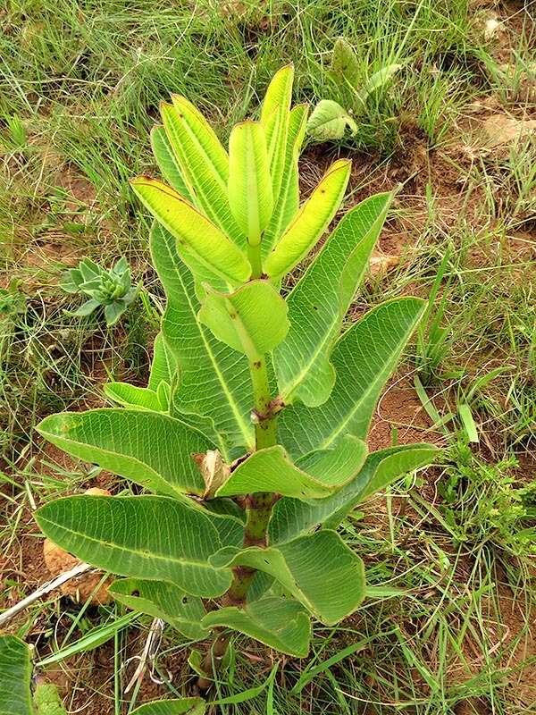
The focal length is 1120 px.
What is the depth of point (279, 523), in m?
0.64
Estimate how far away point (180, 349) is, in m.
0.62
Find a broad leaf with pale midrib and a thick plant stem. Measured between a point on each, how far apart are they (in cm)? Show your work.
Broad leaf with pale midrib: at (201, 353), depth ≈ 62.7 cm
Thick plant stem: at (254, 512), depth ≈ 63.9 cm
Gap in the image plane ≈ 9.5 cm
Depth gap = 63.9 − 62.7 = 1.2 cm
Distance = √(gap in the image plane² + depth gap²) = √(9.5² + 1.2²) = 9.6 cm
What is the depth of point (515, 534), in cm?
83.9
